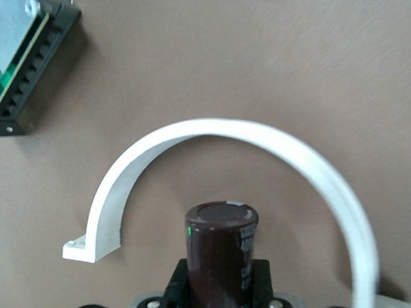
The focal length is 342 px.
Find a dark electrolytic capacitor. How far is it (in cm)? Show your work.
Location: (221, 278)
Endpoints: (189, 283), (251, 283)
Apparent size = 251 − 189 = 62 px
Actual size ≈ 2.4 cm
Depth = focal length × actual size / apparent size = 342 × 2.4 / 62 = 13.2 cm
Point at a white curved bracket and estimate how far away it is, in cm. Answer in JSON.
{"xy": [224, 127], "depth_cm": 16.7}
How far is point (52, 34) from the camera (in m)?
0.19
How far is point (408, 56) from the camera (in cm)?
15.5
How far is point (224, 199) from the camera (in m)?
0.20
